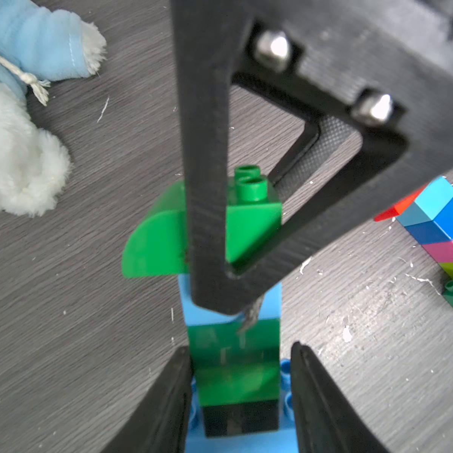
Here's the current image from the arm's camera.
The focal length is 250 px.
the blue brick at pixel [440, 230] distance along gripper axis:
10 centimeters
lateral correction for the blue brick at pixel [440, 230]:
Right by 15 centimeters
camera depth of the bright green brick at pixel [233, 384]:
9 centimeters
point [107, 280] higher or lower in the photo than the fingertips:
Higher
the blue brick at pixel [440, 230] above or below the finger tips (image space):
Above
